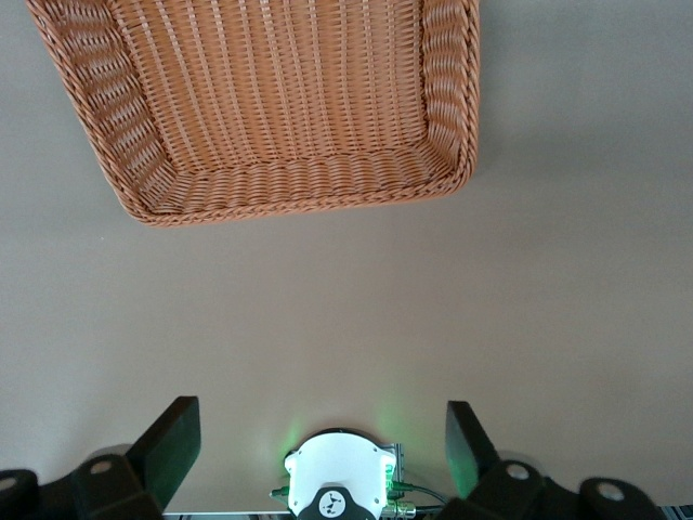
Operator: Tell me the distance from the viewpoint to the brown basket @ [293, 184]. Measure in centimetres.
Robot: 42.3
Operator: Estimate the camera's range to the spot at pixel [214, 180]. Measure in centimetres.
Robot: 44.1
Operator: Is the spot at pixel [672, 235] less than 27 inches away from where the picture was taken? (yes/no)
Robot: Yes.
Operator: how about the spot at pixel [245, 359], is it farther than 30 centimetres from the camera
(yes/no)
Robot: Yes.
